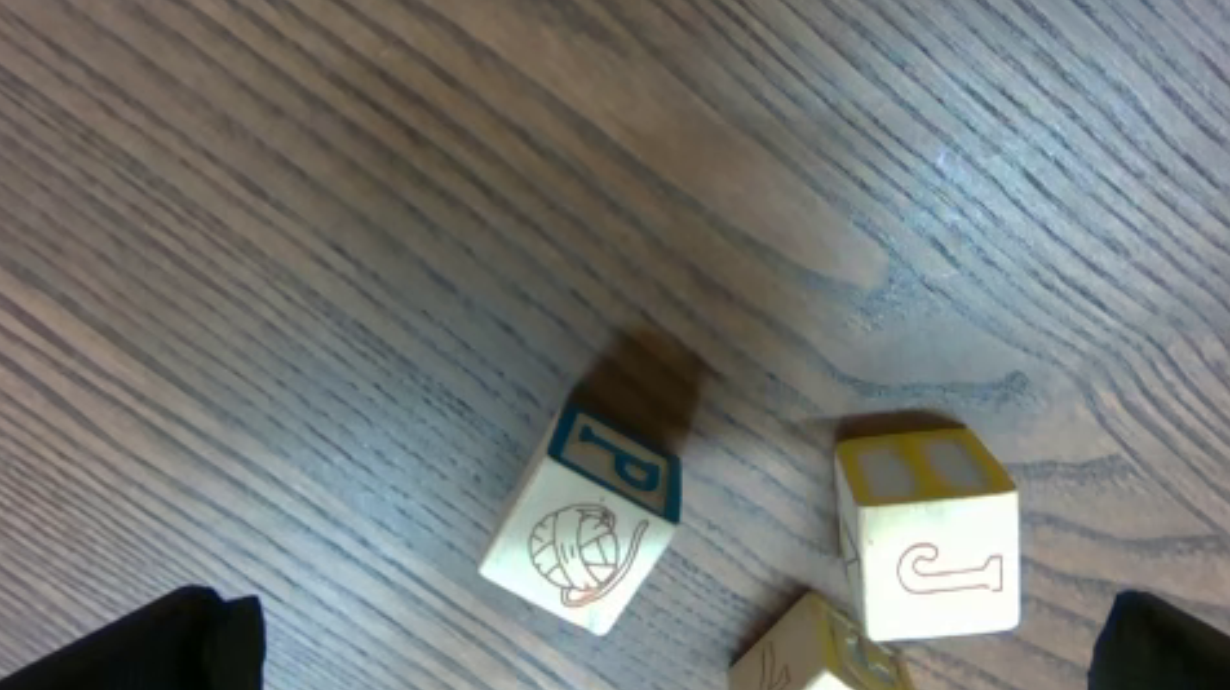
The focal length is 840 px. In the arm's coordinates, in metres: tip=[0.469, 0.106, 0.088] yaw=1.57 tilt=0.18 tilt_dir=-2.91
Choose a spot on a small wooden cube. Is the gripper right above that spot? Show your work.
Small wooden cube: pixel (926, 487)
Going straight down, the gripper lands at: (658, 378)
Gap right in the image ≈ 0.052 m
Gap up in the image ≈ -0.012 m
Image right, in the arm's axes = (cos(yaw), sin(yaw)) = (cos(1.57), sin(1.57)) = (0.001, 1.000)
Image up, in the arm's axes = (-sin(yaw), cos(yaw)) = (-1.000, 0.001)
Move = gap right * image right + gap up * image up = 0.052 * (0.001, 1.000) + (-0.012) * (-1.000, 0.001) = (0.012, 0.052) m
Goal = tip + move = (0.469, 0.106) + (0.012, 0.052) = (0.481, 0.158) m
Distance to move = sqrt(0.012^2 + 0.052^2) = 0.053 m
Lined up (within 0.02 m)? 0.053 >= 0.02, so no
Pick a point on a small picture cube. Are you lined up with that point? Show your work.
Small picture cube: pixel (593, 518)
Going straight down, the gripper lands at: (658, 378)
Gap right in the image ≈ -0.012 m
Gap up in the image ≈ -0.019 m
Image right, in the arm's axes = (cos(yaw), sin(yaw)) = (cos(1.57), sin(1.57)) = (0.001, 1.000)
Image up, in the arm's axes = (-sin(yaw), cos(yaw)) = (-1.000, 0.001)
Move = gap right * image right + gap up * image up = -0.012 * (0.001, 1.000) + (-0.019) * (-1.000, 0.001) = (0.019, -0.012) m
Goal = tip + move = (0.469, 0.106) + (0.019, -0.012) = (0.488, 0.094) m
Distance to move = sqrt(0.019^2 + (-0.012)^2) = 0.022 m
Lined up (within 0.02 m)? 0.022 >= 0.02, so no
